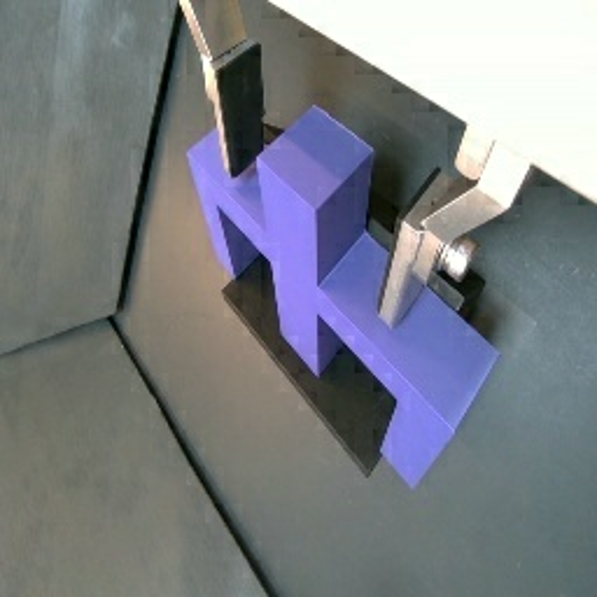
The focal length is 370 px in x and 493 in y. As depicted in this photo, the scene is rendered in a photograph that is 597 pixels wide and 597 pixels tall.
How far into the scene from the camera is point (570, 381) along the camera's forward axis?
159 mm

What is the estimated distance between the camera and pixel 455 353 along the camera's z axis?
0.131m

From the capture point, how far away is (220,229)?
0.681 ft

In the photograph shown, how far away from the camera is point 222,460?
30.6 centimetres

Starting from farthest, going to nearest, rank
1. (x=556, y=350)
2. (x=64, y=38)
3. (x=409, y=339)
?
(x=64, y=38) > (x=556, y=350) > (x=409, y=339)

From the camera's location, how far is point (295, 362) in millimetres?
207

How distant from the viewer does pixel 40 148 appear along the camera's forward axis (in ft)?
1.009

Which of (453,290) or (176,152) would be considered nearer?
(453,290)

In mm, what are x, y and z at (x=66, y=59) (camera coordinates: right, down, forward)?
(-177, -141, 283)

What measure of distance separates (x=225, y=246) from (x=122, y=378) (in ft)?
0.700

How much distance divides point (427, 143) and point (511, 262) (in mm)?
60

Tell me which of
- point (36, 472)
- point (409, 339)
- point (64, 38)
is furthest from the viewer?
point (36, 472)

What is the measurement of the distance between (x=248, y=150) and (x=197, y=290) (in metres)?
0.158

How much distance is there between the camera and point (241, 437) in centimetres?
28.9

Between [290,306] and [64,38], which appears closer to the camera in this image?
[290,306]

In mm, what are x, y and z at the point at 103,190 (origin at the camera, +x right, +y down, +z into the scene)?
(-168, -73, 323)

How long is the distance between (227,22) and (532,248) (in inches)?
5.84

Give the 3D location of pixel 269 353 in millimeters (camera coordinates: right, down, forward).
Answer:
(-13, 24, 214)

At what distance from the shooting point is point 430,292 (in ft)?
0.465

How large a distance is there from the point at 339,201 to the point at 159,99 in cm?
24.6

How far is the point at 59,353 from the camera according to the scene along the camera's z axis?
0.381 m

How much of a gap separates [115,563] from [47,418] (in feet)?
0.437

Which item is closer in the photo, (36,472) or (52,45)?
(52,45)
